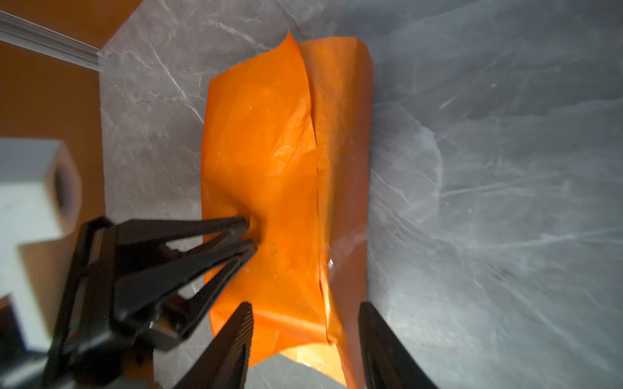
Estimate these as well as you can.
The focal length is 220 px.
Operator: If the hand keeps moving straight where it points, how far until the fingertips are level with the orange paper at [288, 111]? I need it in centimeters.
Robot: Around 9.6 cm
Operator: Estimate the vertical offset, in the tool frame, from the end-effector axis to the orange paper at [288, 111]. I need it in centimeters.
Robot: Up 6.6 cm
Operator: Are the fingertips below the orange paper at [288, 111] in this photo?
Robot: Yes
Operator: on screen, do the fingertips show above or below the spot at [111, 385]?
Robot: Above
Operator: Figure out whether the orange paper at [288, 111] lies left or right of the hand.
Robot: Left
